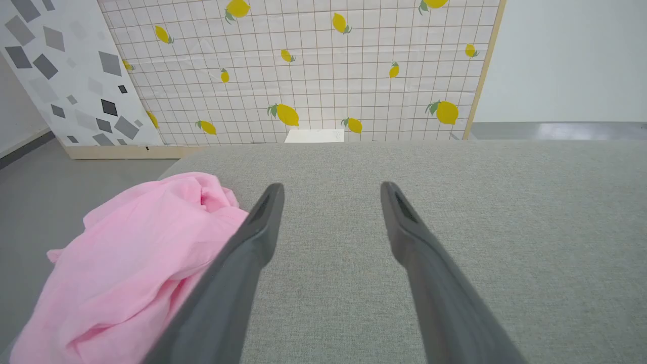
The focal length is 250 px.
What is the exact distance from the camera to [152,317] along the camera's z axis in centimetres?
15.9

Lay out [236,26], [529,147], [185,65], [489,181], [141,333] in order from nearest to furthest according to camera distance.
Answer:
1. [141,333]
2. [489,181]
3. [529,147]
4. [236,26]
5. [185,65]

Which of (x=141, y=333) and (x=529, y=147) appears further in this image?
(x=529, y=147)

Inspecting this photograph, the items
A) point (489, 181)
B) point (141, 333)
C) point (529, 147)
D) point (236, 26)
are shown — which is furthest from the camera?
point (236, 26)

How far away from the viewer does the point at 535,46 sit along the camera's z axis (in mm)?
891

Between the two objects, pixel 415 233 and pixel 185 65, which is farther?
pixel 185 65

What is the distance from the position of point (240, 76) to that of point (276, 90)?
13.3 cm

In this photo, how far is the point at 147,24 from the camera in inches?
31.15

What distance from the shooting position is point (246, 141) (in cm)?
104.0

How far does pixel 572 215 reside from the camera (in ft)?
0.893

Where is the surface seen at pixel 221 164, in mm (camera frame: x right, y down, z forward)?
(-176, -16, 435)

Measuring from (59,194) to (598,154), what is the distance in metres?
1.676

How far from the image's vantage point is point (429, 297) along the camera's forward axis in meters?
0.074

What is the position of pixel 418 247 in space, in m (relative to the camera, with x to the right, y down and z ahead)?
(0.034, 0.026, 0.087)

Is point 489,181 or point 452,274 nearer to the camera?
point 452,274

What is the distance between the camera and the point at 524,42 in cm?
88.8

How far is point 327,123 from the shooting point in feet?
3.152

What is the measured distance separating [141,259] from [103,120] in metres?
1.160

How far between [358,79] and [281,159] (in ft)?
1.828

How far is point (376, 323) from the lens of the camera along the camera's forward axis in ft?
0.665

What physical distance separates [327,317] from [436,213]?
17.2 centimetres

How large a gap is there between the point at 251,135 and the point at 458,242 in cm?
90.7

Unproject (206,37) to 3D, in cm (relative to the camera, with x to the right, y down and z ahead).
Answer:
(-37.8, -44.6, 80.5)
